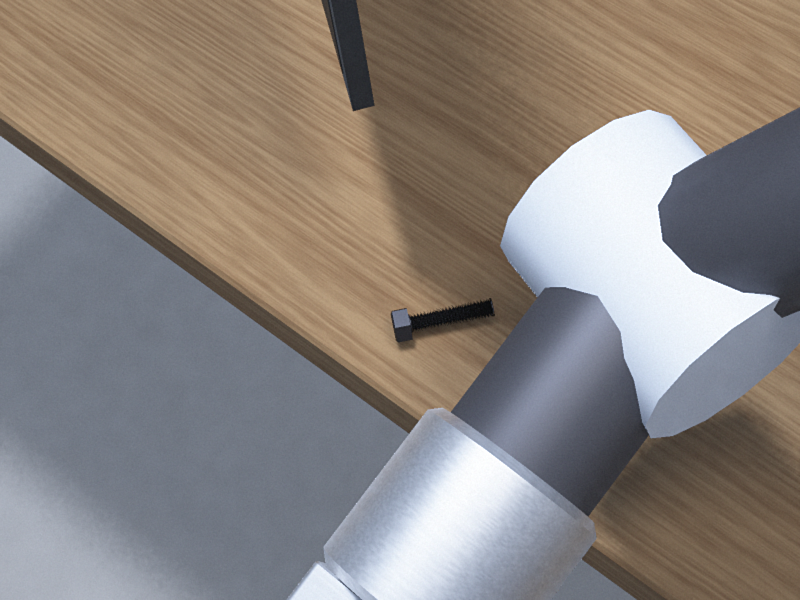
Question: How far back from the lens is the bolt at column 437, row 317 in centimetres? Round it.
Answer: I'd say 60 cm.

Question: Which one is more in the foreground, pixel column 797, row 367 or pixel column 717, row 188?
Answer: Pretty sure it's pixel column 717, row 188.

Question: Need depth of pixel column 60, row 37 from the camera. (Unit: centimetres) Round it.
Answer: The depth is 69 cm.

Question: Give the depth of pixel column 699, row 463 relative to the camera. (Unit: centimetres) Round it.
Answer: Somewhere near 58 cm.

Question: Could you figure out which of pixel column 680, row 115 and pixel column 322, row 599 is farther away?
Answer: Pixel column 680, row 115, by depth.

